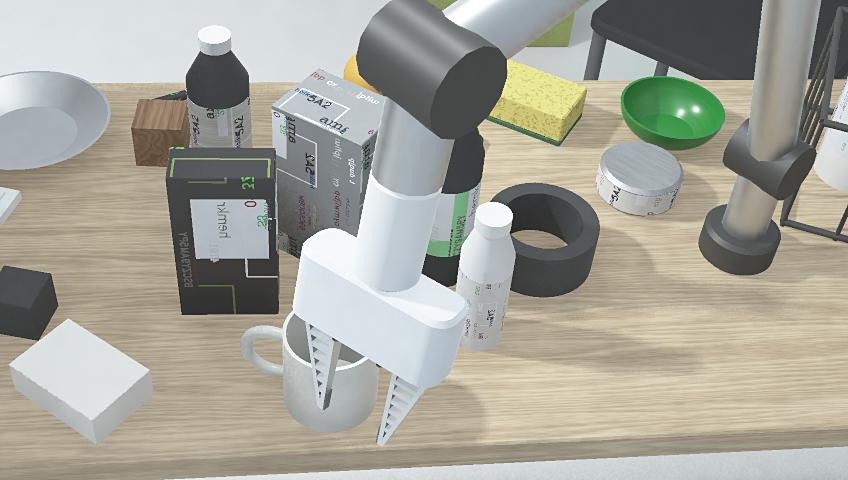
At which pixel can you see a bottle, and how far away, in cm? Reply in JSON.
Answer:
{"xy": [486, 276], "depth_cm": 90.5}

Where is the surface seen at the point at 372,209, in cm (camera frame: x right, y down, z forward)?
(-2.9, -1.7, 63.1)

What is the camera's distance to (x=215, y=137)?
3.483ft

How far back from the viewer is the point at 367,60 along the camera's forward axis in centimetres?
58.6

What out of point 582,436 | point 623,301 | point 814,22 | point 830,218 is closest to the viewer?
point 814,22

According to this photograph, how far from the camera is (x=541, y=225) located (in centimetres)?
108.2

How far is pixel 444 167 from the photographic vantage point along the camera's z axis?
2.025ft

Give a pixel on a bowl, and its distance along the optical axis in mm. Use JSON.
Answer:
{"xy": [671, 112], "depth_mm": 1236}

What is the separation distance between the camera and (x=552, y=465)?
73.34 inches

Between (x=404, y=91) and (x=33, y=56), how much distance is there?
2.256 metres

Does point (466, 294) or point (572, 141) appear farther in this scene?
point (572, 141)

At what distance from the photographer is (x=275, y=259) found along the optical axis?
935 mm

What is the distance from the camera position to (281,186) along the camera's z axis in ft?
3.233

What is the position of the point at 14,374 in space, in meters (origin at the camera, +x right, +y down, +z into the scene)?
(-0.328, 0.108, 0.885)

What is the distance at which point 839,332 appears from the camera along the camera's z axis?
1.015m

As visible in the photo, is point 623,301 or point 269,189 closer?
point 269,189

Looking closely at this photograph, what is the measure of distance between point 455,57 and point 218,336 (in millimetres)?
482

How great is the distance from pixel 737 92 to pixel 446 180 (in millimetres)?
508

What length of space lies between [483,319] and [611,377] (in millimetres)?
124
